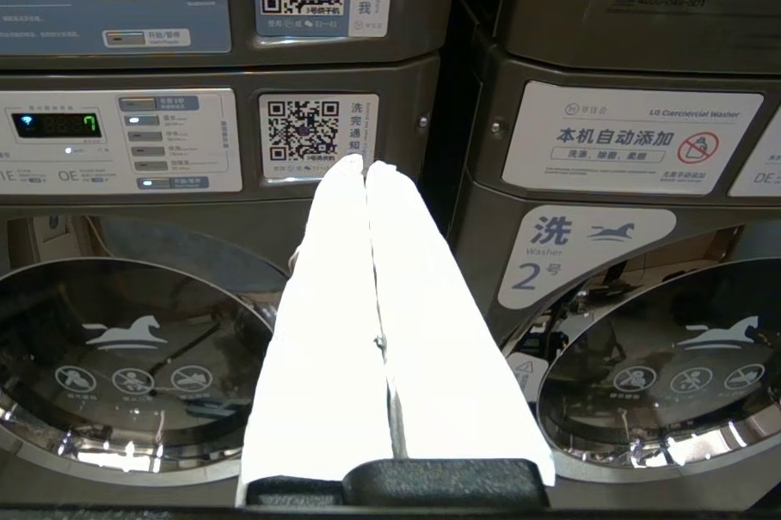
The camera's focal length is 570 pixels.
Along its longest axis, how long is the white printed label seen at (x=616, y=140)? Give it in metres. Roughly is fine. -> I make the white printed label seen at (x=616, y=140) about 0.19m.
